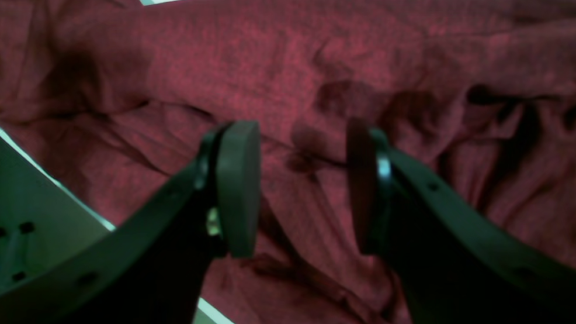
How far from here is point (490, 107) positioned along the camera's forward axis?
0.497 feet

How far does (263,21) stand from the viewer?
0.171 metres

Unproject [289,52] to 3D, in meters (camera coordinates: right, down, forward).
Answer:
(0.001, -0.059, 0.170)

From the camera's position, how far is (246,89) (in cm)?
17.9

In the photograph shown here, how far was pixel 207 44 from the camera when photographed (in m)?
0.180

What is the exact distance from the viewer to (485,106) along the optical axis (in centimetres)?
15.2

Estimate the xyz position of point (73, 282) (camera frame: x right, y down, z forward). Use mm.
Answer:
(-36, 20, 55)

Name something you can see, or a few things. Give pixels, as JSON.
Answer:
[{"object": "cloth", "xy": [111, 181]}]

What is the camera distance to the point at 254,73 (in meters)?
0.176

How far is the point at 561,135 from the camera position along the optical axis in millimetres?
139

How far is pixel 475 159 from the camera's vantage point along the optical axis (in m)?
0.156

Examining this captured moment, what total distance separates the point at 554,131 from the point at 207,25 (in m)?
0.183
